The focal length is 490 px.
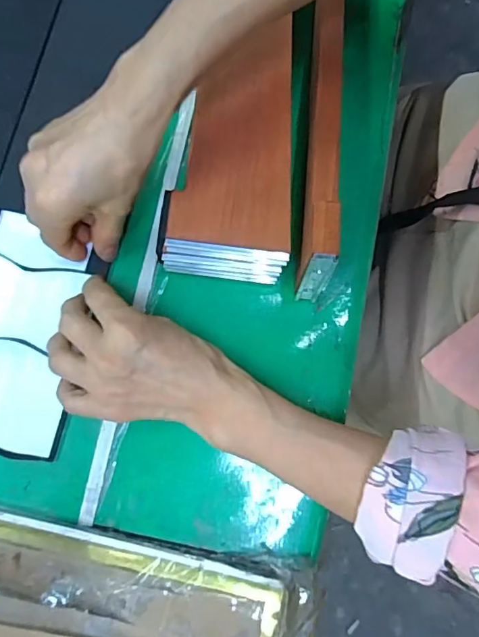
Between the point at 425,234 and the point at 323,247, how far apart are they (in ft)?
0.79

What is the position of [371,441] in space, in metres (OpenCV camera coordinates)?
(0.075, 0.068, 0.284)

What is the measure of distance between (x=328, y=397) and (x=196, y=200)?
158mm

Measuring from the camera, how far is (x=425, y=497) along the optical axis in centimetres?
25.7

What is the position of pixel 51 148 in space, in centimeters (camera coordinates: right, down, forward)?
(-10.7, -9.9, 27.0)

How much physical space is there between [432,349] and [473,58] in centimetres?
103.7

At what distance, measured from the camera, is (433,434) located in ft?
0.97

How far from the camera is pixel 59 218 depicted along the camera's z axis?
0.916 feet

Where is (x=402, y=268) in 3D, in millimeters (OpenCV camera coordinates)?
(159, -53, 476)

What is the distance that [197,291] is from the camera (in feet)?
1.13

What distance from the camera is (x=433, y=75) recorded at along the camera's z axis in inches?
45.73

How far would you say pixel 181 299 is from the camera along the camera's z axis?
34.3cm

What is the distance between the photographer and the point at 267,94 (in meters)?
0.31

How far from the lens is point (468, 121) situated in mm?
453

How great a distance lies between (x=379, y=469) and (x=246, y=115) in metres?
0.23

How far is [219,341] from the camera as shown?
34.1cm
